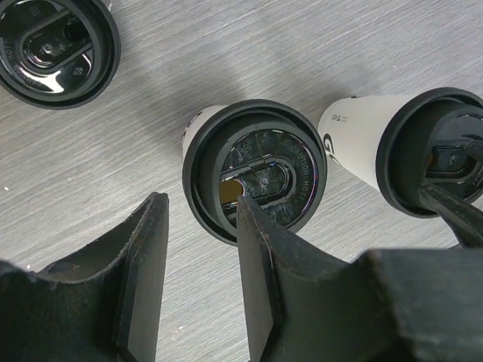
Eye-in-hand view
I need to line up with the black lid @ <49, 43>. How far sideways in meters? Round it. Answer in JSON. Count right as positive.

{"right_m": -0.10}

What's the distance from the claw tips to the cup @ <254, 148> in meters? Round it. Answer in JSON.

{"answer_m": 0.05}

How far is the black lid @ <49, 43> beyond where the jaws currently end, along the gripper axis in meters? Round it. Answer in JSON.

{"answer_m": 0.12}

